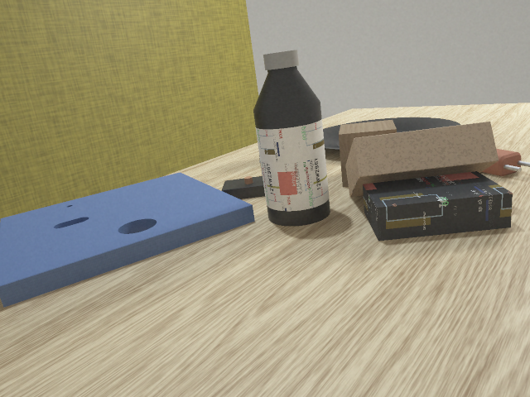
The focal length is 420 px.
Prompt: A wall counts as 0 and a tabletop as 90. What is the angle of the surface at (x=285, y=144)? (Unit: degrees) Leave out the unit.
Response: 0

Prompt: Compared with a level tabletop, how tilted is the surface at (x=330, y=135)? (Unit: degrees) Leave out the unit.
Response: 16

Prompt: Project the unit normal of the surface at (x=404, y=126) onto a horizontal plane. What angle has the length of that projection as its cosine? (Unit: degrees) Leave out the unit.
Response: 74

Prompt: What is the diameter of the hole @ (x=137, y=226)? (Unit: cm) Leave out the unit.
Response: 4

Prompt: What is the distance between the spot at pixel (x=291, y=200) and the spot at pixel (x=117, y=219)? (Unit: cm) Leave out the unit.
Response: 18

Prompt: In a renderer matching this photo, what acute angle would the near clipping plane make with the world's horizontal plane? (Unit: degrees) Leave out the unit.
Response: 72

